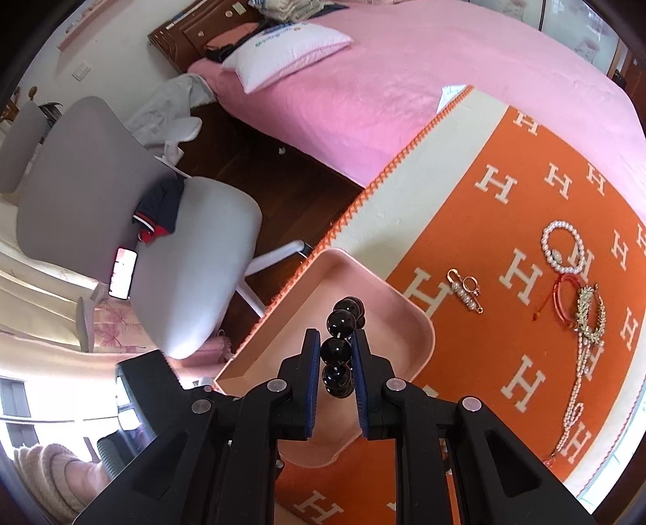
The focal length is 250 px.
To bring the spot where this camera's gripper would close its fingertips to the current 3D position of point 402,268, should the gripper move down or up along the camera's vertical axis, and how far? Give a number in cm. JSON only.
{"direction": "up", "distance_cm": 4.5}

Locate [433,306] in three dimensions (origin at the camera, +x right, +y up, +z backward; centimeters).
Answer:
(11.5, -3.3, -25.5)

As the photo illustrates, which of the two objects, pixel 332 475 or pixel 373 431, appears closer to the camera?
pixel 373 431

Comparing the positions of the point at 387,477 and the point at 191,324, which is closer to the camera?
the point at 387,477

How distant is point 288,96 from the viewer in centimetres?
63.9

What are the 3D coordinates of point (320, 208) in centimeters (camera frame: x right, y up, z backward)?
(-4.2, 31.8, -114.6)

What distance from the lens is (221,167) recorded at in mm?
1418

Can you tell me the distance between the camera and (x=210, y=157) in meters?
1.320

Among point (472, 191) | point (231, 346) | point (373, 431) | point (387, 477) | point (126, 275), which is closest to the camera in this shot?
point (373, 431)

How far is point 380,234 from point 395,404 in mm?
235

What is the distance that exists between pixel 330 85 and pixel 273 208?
72.5 centimetres

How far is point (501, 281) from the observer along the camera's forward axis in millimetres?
242

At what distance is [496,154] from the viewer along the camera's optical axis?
10.92 inches

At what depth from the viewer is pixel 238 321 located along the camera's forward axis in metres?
1.093

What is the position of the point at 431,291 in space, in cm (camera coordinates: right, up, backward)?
(11.4, -1.8, -25.9)

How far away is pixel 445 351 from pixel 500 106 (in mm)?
449

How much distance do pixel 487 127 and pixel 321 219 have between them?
0.893 m

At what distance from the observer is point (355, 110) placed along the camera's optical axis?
0.552m

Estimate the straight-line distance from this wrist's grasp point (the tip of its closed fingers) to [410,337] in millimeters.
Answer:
151

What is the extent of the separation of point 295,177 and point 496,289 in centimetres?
117.4

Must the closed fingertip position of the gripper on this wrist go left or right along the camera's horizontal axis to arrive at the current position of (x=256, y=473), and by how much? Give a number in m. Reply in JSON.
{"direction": "left", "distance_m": 0.018}

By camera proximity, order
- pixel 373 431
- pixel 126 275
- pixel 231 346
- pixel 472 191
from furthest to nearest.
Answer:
pixel 231 346
pixel 126 275
pixel 472 191
pixel 373 431

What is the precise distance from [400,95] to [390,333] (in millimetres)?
620

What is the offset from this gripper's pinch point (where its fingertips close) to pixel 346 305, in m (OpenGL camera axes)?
(0.009, 0.020, -0.012)

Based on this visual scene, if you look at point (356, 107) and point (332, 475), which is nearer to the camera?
point (332, 475)

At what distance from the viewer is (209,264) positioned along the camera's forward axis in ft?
1.917

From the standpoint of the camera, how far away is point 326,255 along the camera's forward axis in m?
0.257
